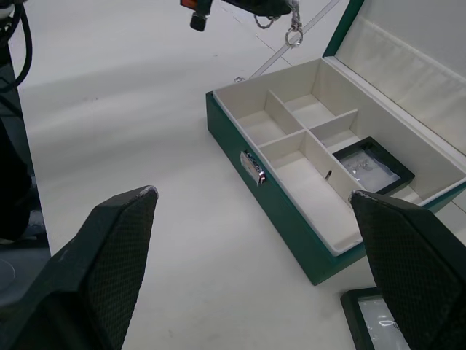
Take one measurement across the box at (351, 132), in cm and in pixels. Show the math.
Real span: about 22.4 cm
Edge pixels: (254, 195), (448, 70)
Span in the image = sqrt((448 - 254)^2 + (195 - 70)^2) = 231 px
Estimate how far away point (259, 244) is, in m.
0.274
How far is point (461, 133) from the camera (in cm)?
26.9
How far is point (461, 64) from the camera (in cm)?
26.0
